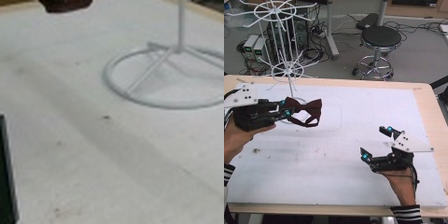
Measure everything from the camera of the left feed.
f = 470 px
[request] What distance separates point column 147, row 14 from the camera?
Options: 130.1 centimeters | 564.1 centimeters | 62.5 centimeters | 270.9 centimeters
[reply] 62.5 centimeters
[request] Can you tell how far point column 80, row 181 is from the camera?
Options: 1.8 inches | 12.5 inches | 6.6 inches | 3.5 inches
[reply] 12.5 inches
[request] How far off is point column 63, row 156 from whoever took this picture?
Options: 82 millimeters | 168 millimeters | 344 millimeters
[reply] 344 millimeters
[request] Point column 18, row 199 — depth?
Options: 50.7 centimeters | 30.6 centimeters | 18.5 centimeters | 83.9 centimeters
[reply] 30.6 centimeters
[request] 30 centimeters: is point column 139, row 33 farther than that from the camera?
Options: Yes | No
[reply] Yes
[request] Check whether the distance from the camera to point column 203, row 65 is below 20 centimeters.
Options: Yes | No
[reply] No
